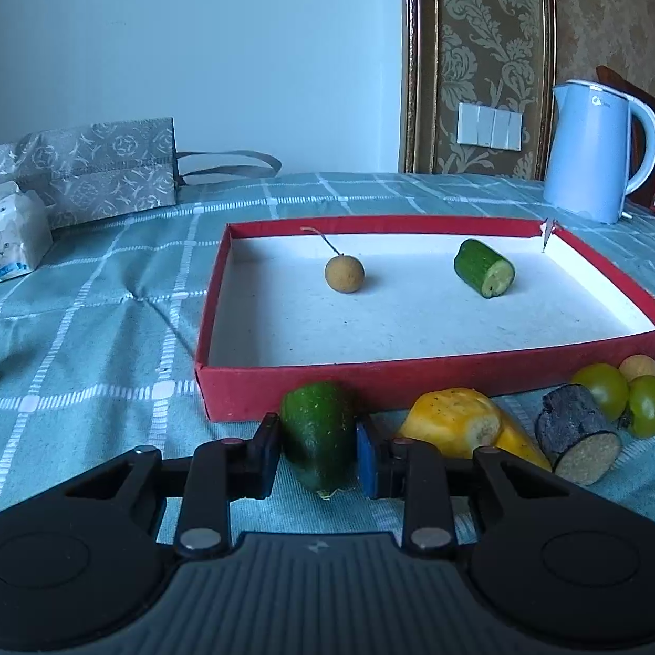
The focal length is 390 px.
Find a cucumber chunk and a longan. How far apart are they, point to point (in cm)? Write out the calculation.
Cucumber chunk: pixel (484, 268), depth ≈ 26.4 cm
Longan: pixel (345, 273), depth ≈ 26.2 cm
Difference across the image ≈ 10.2 cm
Depth difference = 26.4 - 26.2 = 0.2 cm
Total distance = √(difference across the image² + depth difference²) = √(10.2² + 0.2²) = 10.2 cm
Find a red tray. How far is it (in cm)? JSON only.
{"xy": [426, 377], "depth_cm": 16.9}
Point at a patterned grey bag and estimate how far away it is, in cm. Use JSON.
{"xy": [94, 168], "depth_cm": 40.8}
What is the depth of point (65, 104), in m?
0.556
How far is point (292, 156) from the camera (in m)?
0.723
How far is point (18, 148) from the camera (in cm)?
35.3
